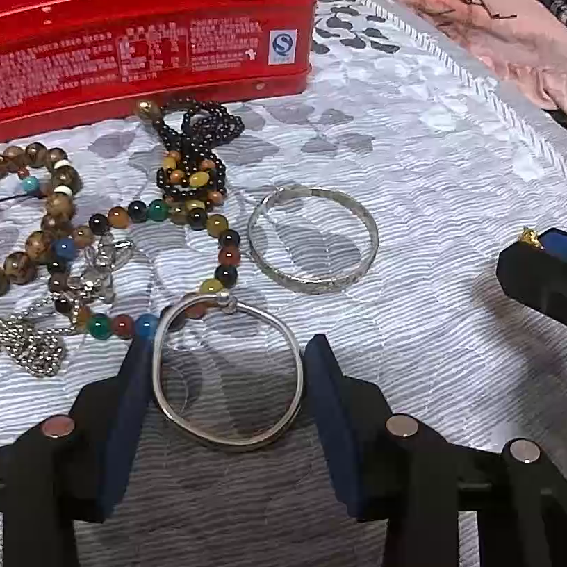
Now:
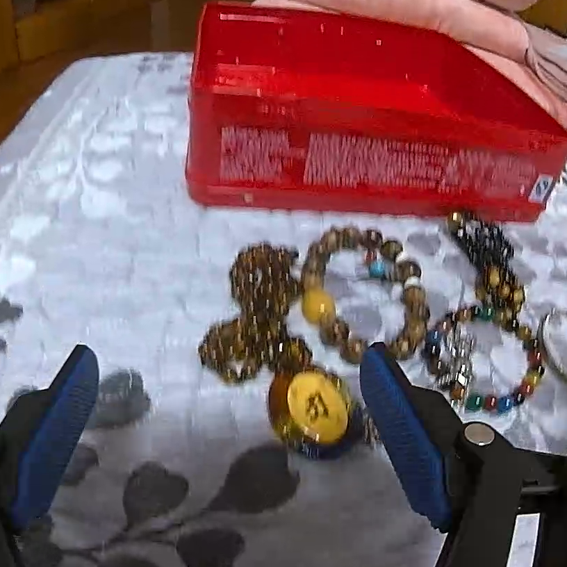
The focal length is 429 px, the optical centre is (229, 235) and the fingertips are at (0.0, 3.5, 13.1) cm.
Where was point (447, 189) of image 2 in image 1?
[136, 76]
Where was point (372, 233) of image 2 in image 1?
[32, 147]
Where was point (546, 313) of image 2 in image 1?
[266, 195]
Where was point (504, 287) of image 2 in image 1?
[176, 171]
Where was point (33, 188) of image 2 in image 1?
out of view
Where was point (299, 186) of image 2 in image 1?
out of view
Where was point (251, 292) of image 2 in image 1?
out of view
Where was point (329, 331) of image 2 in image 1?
out of view
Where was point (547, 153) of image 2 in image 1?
[268, 1]
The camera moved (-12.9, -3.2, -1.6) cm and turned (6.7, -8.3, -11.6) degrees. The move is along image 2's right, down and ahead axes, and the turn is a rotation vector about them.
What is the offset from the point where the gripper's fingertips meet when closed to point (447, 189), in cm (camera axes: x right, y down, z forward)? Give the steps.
Same point in image 1: (136, 76)
Lens distortion: too large to triangulate
Depth ≈ 22.5 cm
Right of the camera ≈ 12.7 cm
Down from the camera ≈ -2.7 cm
Offset = (right, down, depth) − fingertips = (12.7, -2.7, 22.5) − (0.0, 3.5, 13.1) = (12.7, -6.2, 9.4) cm
Between the fingers? no
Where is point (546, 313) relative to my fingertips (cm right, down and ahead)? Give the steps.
Same point in image 1: (266, 195)
Lens distortion: too large to triangulate
Depth ≈ 18.5 cm
Right of the camera ≈ 17.4 cm
Down from the camera ≈ 4.3 cm
Offset = (right, down, depth) − fingertips = (17.4, 4.3, 18.5) − (0.0, 3.5, 13.1) = (17.4, 0.8, 5.4) cm
Between the fingers? no
